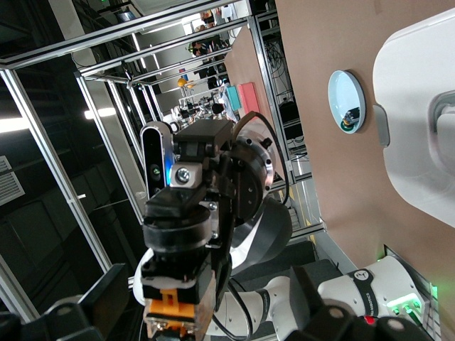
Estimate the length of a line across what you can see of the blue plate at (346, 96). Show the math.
True size ~ 17.4 cm
Edges: (342, 71), (352, 133)
Size in pixels = sqrt((352 - 342)**2 + (133 - 71)**2) = 63 px
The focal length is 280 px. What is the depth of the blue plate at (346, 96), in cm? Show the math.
Depth = focal length * true size / size in pixels = 280 * 17.4 / 63 = 77.3 cm
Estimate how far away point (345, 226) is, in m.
1.12
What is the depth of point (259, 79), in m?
2.10
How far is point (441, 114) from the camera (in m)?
0.29
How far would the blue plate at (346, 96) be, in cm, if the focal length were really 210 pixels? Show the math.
Depth = focal length * true size / size in pixels = 210 * 17.4 / 63 = 58.0 cm
